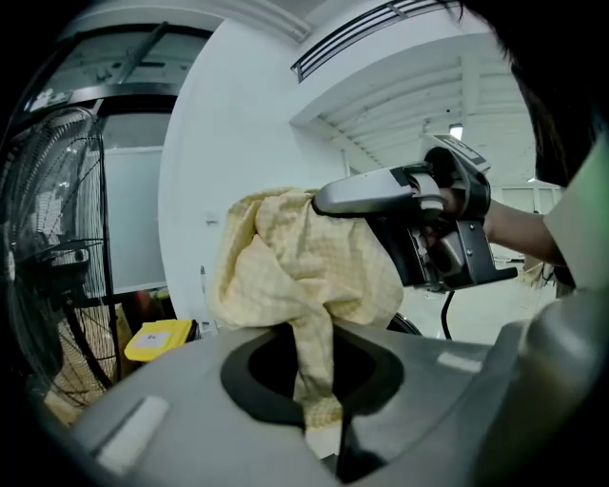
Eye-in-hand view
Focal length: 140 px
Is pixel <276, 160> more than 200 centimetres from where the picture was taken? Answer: no
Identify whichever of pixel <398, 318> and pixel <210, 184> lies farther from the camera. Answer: pixel <210, 184>
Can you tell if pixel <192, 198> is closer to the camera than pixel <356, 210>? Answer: no
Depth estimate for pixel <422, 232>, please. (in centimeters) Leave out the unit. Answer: 10.3
